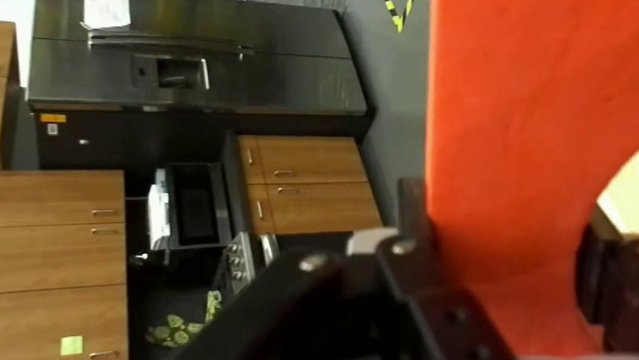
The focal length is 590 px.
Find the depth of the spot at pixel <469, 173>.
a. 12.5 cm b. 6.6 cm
a
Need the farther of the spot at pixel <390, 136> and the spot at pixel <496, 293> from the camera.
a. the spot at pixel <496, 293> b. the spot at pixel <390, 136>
b
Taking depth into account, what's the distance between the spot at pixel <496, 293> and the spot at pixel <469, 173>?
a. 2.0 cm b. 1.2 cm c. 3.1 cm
c
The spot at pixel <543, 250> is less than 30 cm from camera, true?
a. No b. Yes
b
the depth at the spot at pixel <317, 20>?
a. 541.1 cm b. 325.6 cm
b
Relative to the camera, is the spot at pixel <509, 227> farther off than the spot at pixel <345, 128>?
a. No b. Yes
a
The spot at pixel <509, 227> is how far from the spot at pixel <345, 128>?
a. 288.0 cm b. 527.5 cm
a
